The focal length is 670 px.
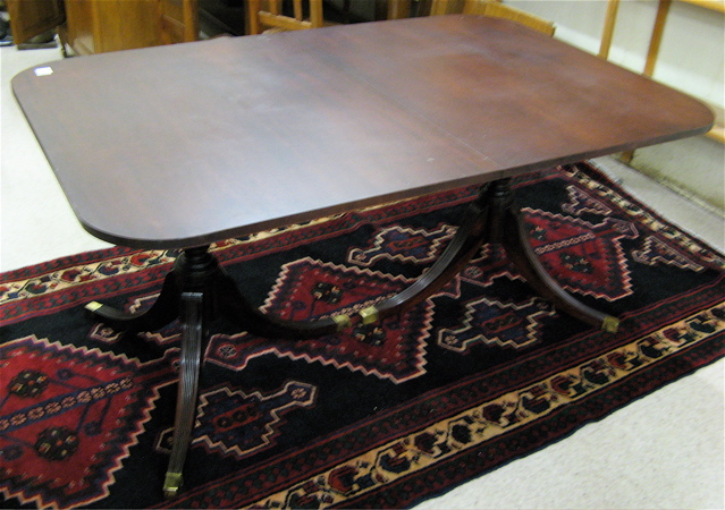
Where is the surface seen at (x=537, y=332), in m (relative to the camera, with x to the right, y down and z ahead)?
(0.52, 0.23, 2.00)

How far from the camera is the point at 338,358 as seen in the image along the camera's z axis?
1872 millimetres

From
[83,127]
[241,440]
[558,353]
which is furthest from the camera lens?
[558,353]

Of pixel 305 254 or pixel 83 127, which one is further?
pixel 305 254

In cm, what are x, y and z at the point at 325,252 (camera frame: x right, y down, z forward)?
(-13, -1, 228)

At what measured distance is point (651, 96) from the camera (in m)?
1.65

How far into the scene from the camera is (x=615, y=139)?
4.74ft

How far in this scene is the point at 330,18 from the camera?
3.72 meters

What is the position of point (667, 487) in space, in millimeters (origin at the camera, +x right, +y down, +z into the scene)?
(737, 563, 1615)

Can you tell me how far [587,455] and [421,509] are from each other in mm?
461

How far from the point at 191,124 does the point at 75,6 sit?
2.40 m

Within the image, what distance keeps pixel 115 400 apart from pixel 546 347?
120cm

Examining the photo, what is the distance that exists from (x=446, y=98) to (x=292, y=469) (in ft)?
3.16

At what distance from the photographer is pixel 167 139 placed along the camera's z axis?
136 centimetres

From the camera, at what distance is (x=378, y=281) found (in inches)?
85.1

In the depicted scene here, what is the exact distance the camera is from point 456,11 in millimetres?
3090

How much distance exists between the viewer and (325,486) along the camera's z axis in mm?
1541

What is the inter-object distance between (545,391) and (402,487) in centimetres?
51

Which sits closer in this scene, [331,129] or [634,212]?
[331,129]

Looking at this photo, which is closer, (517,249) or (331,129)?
(331,129)

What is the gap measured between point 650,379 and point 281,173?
4.09 feet

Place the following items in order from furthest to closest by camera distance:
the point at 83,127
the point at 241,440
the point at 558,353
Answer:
1. the point at 558,353
2. the point at 241,440
3. the point at 83,127

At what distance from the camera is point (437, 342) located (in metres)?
1.94
